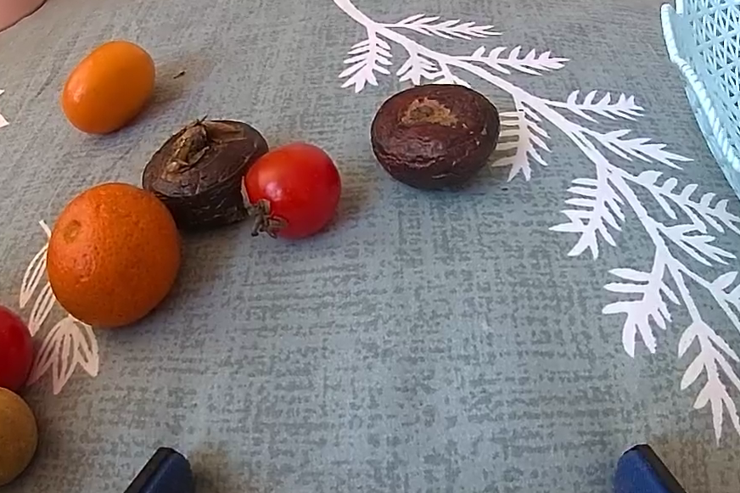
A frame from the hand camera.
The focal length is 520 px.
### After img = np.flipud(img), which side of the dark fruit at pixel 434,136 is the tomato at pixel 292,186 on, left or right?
left

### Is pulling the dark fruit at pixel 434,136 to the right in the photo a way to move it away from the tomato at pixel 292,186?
yes

